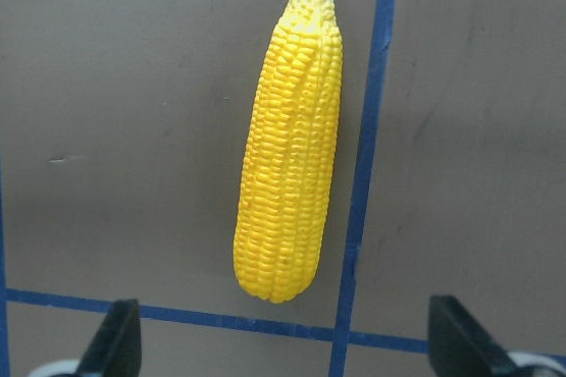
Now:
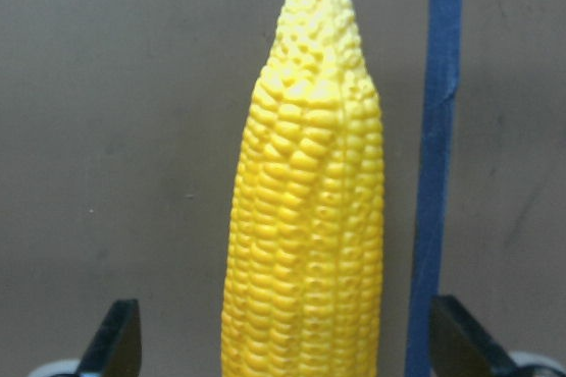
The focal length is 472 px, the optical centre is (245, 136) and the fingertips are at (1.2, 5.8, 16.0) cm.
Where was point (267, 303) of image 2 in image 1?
[271, 143]
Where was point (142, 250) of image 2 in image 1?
[193, 131]
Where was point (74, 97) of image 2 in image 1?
[163, 31]
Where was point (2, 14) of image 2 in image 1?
out of view
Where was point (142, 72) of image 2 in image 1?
[206, 19]
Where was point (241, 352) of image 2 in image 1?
[254, 175]
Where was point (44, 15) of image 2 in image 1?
out of view
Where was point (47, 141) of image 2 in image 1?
[142, 57]
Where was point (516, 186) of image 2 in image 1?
[421, 105]
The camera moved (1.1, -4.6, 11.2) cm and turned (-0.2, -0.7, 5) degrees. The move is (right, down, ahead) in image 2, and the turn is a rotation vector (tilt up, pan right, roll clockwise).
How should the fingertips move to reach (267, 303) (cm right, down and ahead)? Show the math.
Same point in image 1: (271, 143)
Lens distortion: small
With the camera's turn undone = (271, 143) rotated by (0.2, 0.7, -5) degrees = (277, 139)
Disparity in y = 139 - 303 = -164 px
Pixels from centre = 139 - 136 = 3 px
Depth = (focal length × move down - pixels from centre × move ahead) / disparity = (472 × (-4.6) - 3 × 11.2) / (-164) = (-2171.2 - 33.6) / (-164) = -2204.8 / (-164) = 13.4 cm
Right of the camera = (x - centre x) × depth / focal length = (267 - 245) × 13.4 / 472 = 0.6 cm
Down from the camera = (y - centre y) × depth / focal length = (303 - 136) × 13.4 / 472 = 4.7 cm
From the fingertips = (right, down, depth) - fingertips = (0.6, 4.7, 13.4) - (1.2, 5.8, 16.0) = (-0.6, -1.1, -2.6) cm
Between the fingers? maybe
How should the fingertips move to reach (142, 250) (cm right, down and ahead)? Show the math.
Same point in image 1: (193, 131)
Lens distortion: small
With the camera's turn undone = (193, 131) rotated by (0.2, 0.7, -5) degrees = (199, 134)
Disparity in y = 134 - 250 = -116 px
Pixels from centre = 134 - 136 = -2 px
Depth = (focal length × move down - pixels from centre × move ahead) / disparity = (472 × (-4.6) - (-2) × 11.2) / (-116) = (-2171.2 - (-22.4)) / (-116) = -2148.8 / (-116) = 18.5 cm
Right of the camera = (x - centre x) × depth / focal length = (142 - 245) × 18.5 / 472 = -4.0 cm
Down from the camera = (y - centre y) × depth / focal length = (250 - 136) × 18.5 / 472 = 4.5 cm
From the fingertips = (right, down, depth) - fingertips = (-4.0, 4.5, 18.5) - (1.2, 5.8, 16.0) = (-5.2, -1.3, 2.5) cm
Between the fingers? no
